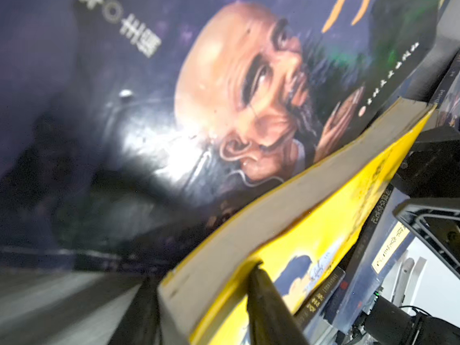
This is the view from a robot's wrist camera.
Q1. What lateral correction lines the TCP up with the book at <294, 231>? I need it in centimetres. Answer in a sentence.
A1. The left/right gap between the gripper fingers and the book at <294, 231> measures 3.1 cm right.

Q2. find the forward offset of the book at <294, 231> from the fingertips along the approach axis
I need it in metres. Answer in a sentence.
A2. The book at <294, 231> lies ahead of the gripper tips, along the gripper axis, by 0.006 m.

